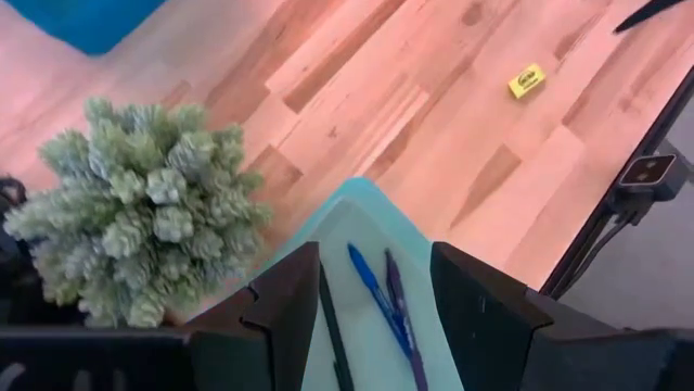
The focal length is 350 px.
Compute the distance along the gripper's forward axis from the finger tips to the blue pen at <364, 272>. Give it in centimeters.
around 20.3 centimeters
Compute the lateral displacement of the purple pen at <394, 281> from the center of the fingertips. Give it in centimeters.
right: 3.3 centimeters
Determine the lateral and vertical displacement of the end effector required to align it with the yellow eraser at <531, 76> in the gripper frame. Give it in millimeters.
right: 196 millimeters / up: 50 millimeters
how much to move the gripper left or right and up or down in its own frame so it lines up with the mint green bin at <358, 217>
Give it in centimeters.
left: 0.2 centimeters / down: 8.3 centimeters
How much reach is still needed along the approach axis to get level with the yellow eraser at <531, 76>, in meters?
around 0.324 meters
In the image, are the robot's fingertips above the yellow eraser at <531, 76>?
nope
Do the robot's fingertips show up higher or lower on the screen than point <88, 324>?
higher
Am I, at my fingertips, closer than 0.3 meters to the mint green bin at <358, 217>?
yep
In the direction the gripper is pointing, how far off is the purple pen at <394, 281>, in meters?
around 0.204 meters
